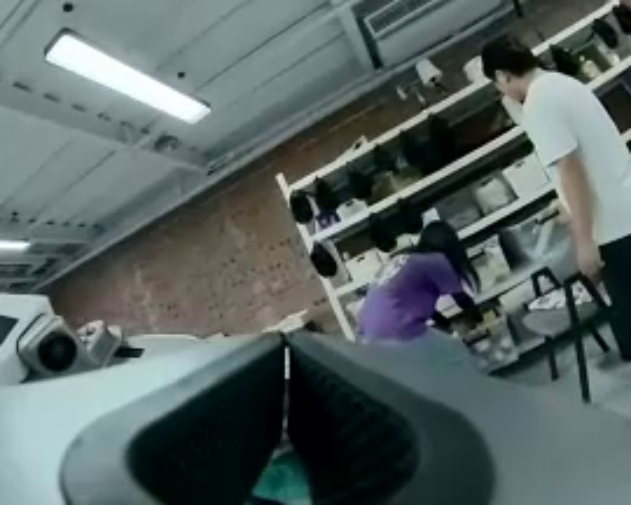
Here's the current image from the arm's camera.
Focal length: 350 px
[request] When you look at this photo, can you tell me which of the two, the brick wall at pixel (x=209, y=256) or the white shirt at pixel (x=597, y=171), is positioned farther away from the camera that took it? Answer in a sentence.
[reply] Of the brick wall at pixel (x=209, y=256) and the white shirt at pixel (x=597, y=171), the more remote from the camera is the brick wall.
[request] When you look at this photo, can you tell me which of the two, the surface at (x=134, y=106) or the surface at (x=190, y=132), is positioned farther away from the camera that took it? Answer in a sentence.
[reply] Of the surface at (x=134, y=106) and the surface at (x=190, y=132), the more remote from the camera is the surface at (x=190, y=132).
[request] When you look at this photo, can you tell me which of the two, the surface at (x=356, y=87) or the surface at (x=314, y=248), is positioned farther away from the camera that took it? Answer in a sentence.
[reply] Of the surface at (x=356, y=87) and the surface at (x=314, y=248), the more remote from the camera is the surface at (x=356, y=87).
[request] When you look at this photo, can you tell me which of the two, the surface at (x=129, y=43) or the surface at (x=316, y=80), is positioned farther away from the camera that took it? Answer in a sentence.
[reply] Of the surface at (x=129, y=43) and the surface at (x=316, y=80), the more remote from the camera is the surface at (x=316, y=80).
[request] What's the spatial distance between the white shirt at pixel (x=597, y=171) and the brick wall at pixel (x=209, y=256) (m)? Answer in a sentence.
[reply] The segment joining the white shirt at pixel (x=597, y=171) and the brick wall at pixel (x=209, y=256) has a length of 3.50 m.
